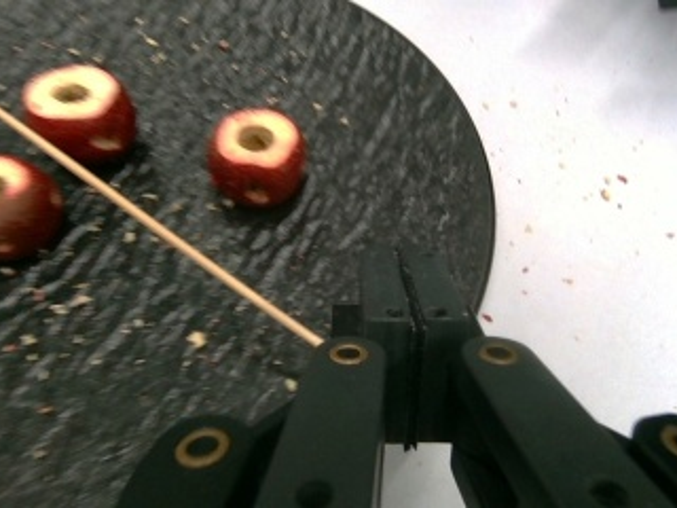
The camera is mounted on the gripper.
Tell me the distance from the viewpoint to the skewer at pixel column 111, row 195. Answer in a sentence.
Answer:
The depth of the skewer at pixel column 111, row 195 is 14.5 cm.
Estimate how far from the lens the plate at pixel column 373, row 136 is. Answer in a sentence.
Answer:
From the viewpoint of this photo, the plate at pixel column 373, row 136 is 16.4 cm away.
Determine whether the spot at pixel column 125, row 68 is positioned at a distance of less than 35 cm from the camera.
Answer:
Yes.
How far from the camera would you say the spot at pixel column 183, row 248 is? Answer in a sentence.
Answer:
The depth at the spot at pixel column 183, row 248 is 14.0 cm.
